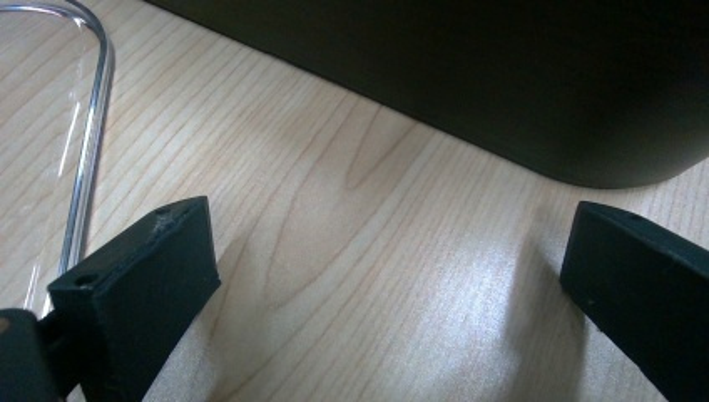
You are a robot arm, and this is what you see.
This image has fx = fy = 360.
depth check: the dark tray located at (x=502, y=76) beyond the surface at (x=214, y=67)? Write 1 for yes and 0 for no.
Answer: 0
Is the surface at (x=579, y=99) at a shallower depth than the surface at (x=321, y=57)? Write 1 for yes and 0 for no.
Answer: 1
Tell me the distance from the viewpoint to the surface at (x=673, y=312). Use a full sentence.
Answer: In this image, the depth of the surface at (x=673, y=312) is roughly 6 cm.
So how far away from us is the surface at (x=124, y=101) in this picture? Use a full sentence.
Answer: The camera is separated from the surface at (x=124, y=101) by 12 cm.
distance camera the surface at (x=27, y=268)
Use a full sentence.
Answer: The camera sees the surface at (x=27, y=268) at a depth of 10 cm.
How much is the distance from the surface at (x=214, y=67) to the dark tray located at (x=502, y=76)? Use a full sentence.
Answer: The Euclidean distance from the surface at (x=214, y=67) to the dark tray located at (x=502, y=76) measures 9 cm.
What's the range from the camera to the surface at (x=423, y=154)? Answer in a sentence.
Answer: The camera's distance to the surface at (x=423, y=154) comes out to 11 cm.
